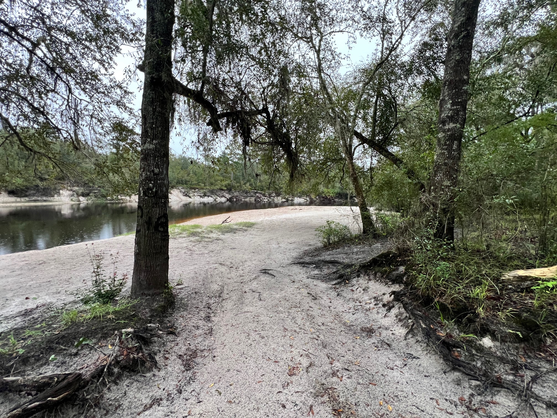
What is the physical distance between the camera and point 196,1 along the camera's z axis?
3.46 m

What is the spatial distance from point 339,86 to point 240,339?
10635 millimetres

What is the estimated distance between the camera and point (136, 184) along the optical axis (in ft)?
19.6

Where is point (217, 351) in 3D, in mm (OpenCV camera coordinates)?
(-732, 1704, 2740)

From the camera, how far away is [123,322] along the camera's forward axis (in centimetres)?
273

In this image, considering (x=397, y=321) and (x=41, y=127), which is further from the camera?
(x=41, y=127)

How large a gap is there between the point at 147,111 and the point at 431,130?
7.56 metres

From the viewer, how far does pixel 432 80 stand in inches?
308

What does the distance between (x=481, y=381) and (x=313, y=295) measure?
2.53 m

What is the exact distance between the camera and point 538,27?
216 inches

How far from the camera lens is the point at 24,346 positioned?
2299 millimetres

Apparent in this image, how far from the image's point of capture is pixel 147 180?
3.31 metres

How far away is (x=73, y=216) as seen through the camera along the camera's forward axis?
23.8 meters

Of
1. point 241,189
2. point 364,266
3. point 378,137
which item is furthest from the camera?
point 241,189

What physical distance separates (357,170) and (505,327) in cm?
859

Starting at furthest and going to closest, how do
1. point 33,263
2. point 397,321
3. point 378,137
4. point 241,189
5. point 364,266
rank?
1. point 241,189
2. point 378,137
3. point 33,263
4. point 364,266
5. point 397,321

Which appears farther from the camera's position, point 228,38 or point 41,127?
point 41,127

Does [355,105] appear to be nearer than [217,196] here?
Yes

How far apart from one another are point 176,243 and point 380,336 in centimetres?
826

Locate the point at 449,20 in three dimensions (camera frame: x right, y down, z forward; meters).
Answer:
(5.36, -5.89, 7.16)

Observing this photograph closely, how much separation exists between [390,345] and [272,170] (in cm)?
517

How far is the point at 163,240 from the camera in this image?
352 cm

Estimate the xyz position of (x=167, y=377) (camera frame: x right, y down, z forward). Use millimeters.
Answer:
(-1124, 1700, 2309)
